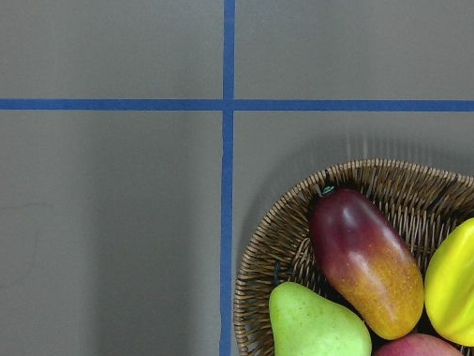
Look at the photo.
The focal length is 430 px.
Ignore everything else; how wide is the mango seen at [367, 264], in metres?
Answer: 0.062 m.
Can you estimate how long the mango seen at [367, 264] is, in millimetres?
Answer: 116 mm.
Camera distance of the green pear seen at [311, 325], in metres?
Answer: 0.317 m.
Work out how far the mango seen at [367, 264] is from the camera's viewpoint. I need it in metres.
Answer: 0.316 m.
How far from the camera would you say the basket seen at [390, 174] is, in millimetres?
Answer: 351 mm.
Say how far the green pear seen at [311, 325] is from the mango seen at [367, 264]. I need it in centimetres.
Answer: 6.1 cm.
